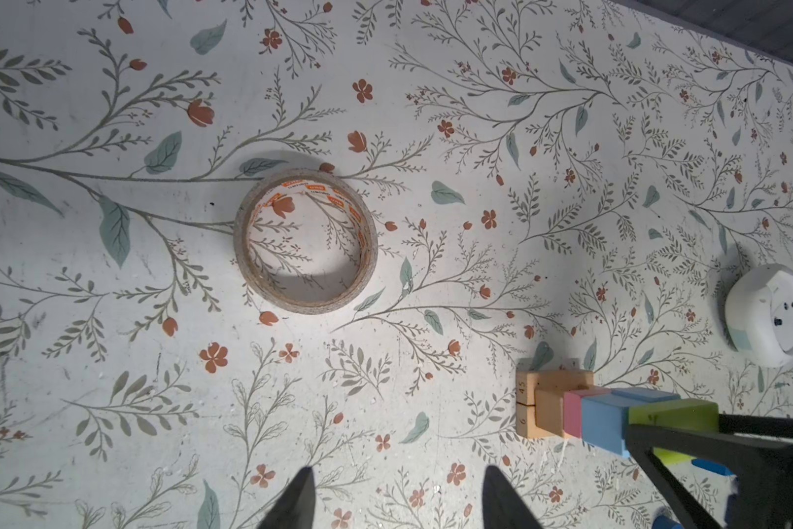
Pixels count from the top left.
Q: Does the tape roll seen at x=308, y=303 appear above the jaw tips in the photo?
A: yes
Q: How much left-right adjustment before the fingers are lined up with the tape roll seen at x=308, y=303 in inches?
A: left 2.2
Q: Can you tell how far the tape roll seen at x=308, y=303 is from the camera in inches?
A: 8.4
